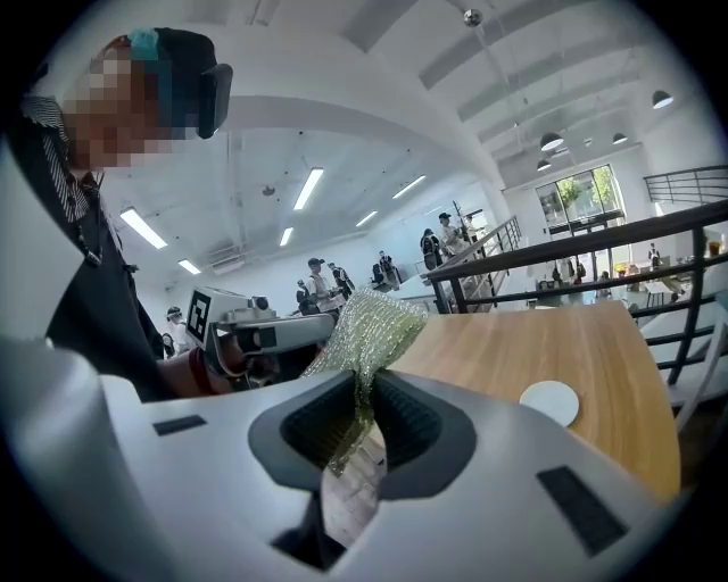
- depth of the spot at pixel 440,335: 32 inches
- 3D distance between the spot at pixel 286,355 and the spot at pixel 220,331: 3 inches
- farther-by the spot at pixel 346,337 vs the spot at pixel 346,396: 1 inch
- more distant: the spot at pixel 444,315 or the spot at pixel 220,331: the spot at pixel 444,315
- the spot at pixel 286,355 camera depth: 7 inches
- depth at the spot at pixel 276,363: 6 inches
